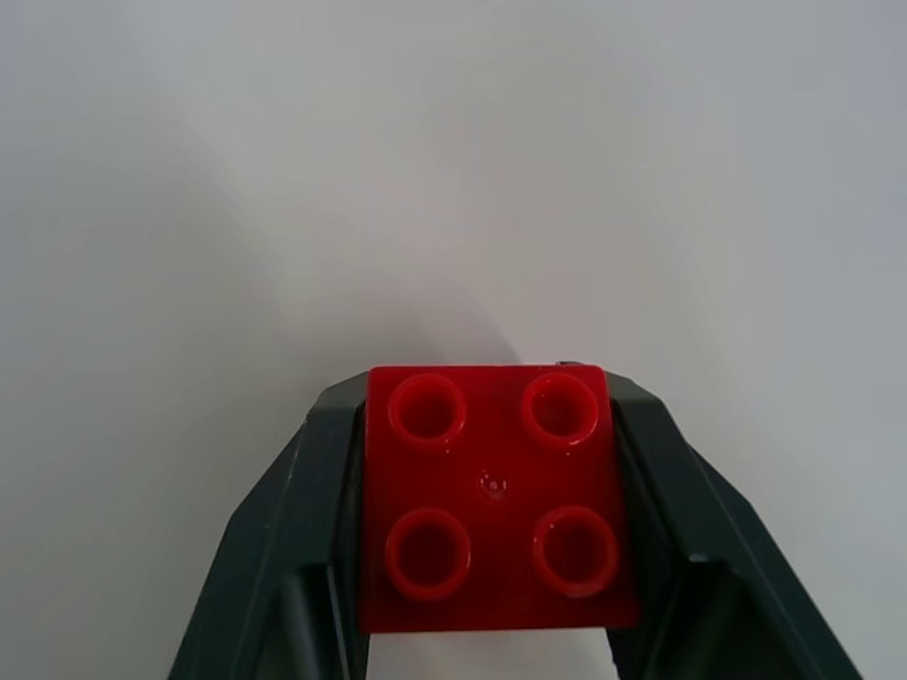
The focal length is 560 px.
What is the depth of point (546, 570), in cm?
6.4
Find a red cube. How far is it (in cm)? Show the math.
Position in the image: (496, 520)
Endpoints: (493, 367), (499, 628)
Size in the image = √((499 − 493)² + (628 − 367)²) = 261 px
Physical size ≈ 3.1 cm
Depth = focal length × physical size ÷ size in the image = 560 × 3.1 ÷ 261 = 6.7 cm
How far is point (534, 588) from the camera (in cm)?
6.6
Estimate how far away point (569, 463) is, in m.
0.07
